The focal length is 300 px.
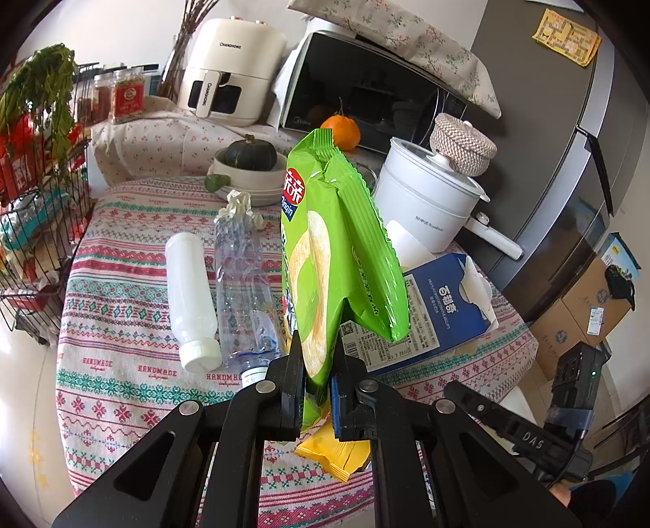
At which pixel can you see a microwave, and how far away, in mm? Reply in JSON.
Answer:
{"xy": [366, 89], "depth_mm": 447}

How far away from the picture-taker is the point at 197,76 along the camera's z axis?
16.03 inches

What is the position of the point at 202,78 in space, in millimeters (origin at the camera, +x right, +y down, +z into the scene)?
(-268, -459, 405)

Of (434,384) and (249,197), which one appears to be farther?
(249,197)

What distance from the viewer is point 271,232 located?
410 millimetres

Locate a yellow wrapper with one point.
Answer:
(337, 451)

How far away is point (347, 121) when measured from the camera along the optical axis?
413 mm

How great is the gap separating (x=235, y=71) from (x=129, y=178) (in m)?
0.362

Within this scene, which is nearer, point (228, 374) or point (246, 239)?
point (228, 374)

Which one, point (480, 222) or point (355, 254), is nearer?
point (355, 254)

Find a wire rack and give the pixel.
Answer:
[33,228]

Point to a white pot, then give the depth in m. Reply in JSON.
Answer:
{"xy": [431, 203], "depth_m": 0.423}

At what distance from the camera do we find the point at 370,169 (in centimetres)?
49.7

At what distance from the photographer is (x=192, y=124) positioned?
1.499 ft

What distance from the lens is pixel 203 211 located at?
15.53 inches

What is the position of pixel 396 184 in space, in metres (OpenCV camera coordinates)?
(0.153, -0.176, 0.451)

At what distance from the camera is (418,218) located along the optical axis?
450 mm

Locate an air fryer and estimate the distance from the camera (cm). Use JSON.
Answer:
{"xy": [228, 69], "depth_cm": 40.8}

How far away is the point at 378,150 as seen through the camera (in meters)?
0.574

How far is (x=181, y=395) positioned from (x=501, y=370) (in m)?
0.469

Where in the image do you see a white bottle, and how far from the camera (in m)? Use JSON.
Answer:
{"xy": [189, 297], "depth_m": 0.222}

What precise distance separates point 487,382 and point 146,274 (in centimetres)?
52.0

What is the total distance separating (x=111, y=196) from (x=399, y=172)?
1.821ft
